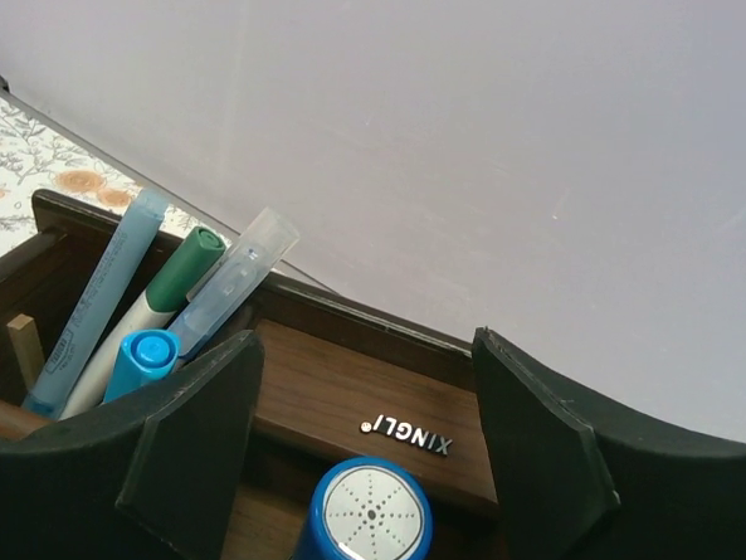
The TCP must translate sideways to align with the blue cap located at (147, 352), by 4.8 cm to the left.
